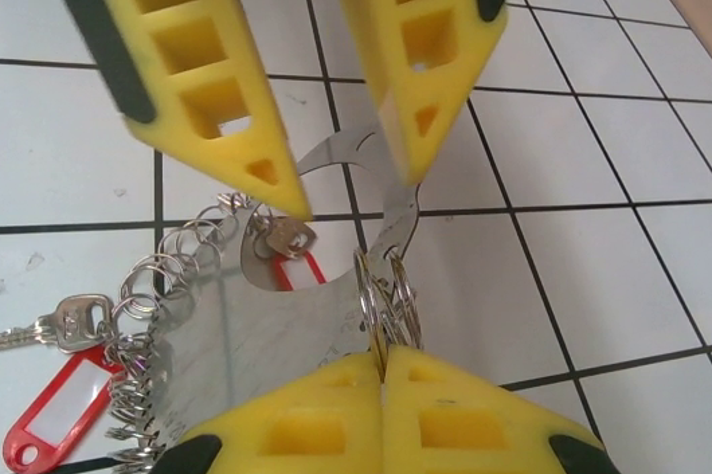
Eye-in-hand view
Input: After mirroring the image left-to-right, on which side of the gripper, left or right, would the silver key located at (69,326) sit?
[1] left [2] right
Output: 2
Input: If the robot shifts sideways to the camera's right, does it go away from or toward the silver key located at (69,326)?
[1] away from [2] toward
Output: 1
